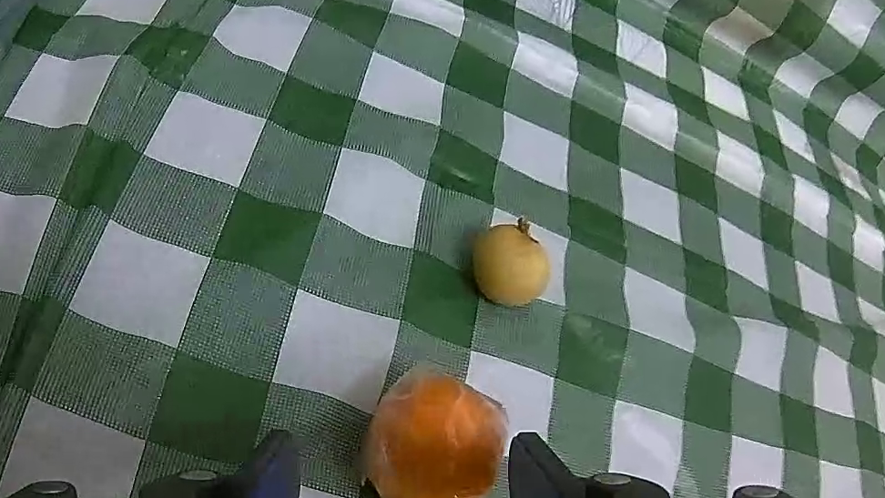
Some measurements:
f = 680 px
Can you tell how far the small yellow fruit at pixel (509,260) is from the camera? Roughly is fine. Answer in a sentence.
From the viewpoint of this photo, the small yellow fruit at pixel (509,260) is 0.22 m away.
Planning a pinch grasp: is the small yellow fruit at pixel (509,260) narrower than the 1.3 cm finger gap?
Nope.
